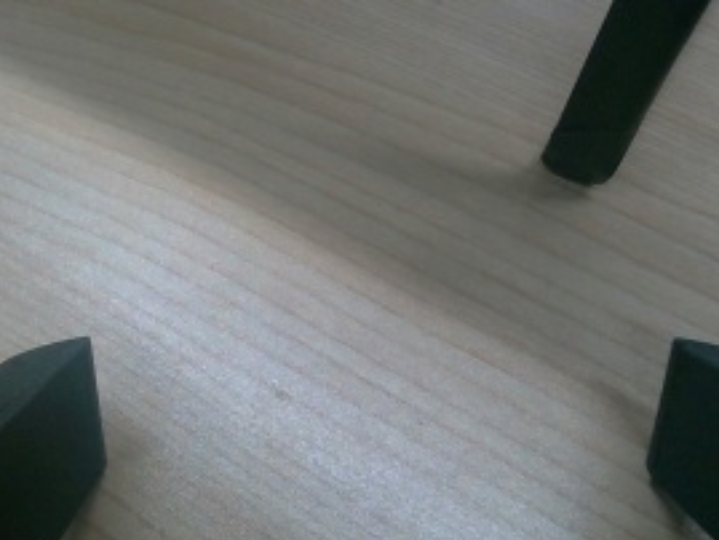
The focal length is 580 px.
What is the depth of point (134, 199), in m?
0.119
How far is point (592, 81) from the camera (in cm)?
10.4
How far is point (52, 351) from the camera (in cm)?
7.8
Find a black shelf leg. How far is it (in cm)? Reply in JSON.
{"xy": [613, 92], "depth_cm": 10.4}
